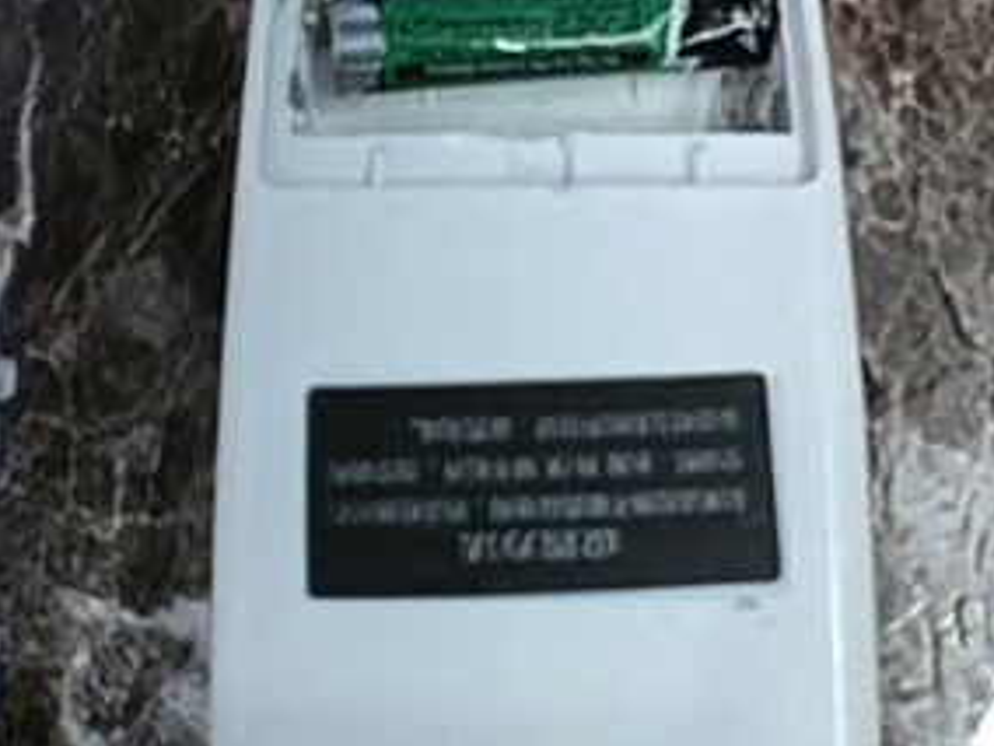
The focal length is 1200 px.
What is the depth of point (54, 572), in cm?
12.3
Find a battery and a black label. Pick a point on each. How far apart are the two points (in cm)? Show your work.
Battery: at (649, 15), depth ≈ 11.0 cm
Black label: at (558, 485), depth ≈ 9.2 cm
Difference in the image plane ≈ 4.1 cm
Depth difference = 11.0 − 9.2 = 1.8 cm
Total distance = √(difference in the image plane² + depth difference²) = √(4.1² + 1.8²) = 4.5 cm
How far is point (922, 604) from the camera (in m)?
0.116
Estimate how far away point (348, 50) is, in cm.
10.9
